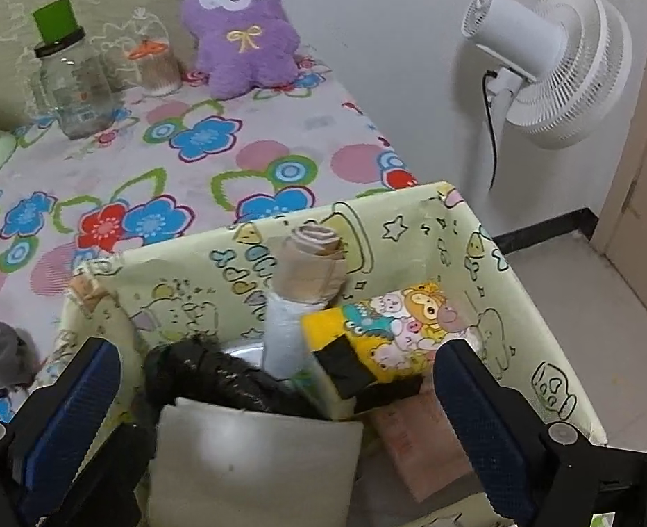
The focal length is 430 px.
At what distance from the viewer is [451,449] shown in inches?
7.09

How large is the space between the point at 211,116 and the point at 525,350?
443mm

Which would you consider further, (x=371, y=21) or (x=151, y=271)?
(x=371, y=21)

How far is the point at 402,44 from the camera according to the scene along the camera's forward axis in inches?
26.25

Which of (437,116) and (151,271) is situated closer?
(151,271)

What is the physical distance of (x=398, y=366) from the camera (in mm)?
180

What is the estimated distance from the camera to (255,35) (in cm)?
47.1

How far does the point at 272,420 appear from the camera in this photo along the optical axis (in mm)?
171

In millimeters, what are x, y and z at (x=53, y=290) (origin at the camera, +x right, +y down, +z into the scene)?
(-223, 27, 305)

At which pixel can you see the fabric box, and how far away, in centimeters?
(425,223), 21.7 centimeters

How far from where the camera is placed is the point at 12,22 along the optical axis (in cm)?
44.2

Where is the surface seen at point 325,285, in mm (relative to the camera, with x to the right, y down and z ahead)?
(1, 10, 193)

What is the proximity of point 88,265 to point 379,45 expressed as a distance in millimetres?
638

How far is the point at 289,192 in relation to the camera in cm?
36.4

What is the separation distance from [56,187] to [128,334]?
309mm

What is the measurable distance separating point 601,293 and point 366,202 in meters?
1.231

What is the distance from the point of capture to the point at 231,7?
1.501 ft

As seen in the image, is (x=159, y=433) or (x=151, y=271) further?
(x=151, y=271)
